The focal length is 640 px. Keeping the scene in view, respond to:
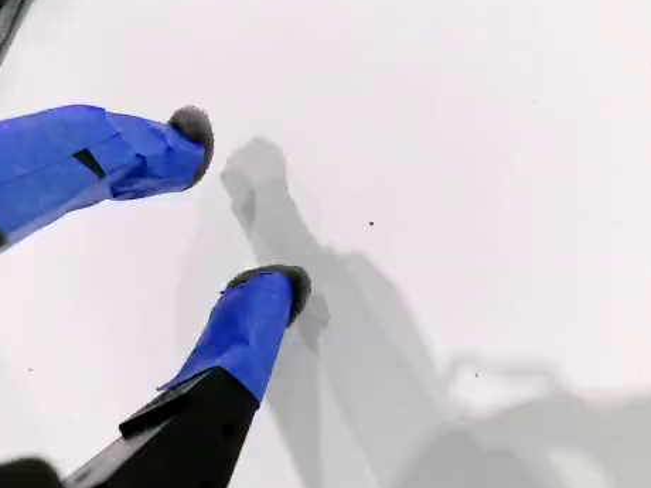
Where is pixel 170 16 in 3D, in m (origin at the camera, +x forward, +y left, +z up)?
(0.145, 0.036, 0.052)

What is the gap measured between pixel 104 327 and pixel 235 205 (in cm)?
6.2

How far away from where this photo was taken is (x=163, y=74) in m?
0.150

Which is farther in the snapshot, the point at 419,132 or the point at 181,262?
the point at 181,262

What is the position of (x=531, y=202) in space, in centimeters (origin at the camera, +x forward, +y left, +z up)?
(10.5, -3.4, 0.7)

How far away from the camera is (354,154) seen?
123 mm

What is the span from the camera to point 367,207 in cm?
12.3

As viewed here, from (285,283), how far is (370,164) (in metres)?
0.028

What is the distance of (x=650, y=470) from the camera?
0.103m

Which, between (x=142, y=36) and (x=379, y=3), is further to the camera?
(x=142, y=36)

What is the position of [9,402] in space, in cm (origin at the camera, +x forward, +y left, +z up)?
(21.5, 10.3, -5.2)

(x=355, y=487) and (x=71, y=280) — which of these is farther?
(x=71, y=280)

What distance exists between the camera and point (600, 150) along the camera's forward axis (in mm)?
97

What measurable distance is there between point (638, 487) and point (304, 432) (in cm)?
6.7

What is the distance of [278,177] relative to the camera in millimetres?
135

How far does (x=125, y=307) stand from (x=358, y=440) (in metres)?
0.074

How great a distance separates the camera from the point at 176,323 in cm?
16.1

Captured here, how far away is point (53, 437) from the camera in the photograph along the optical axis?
0.203 m

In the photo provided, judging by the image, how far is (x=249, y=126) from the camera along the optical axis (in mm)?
137

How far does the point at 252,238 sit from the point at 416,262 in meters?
0.040

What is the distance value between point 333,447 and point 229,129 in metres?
0.072
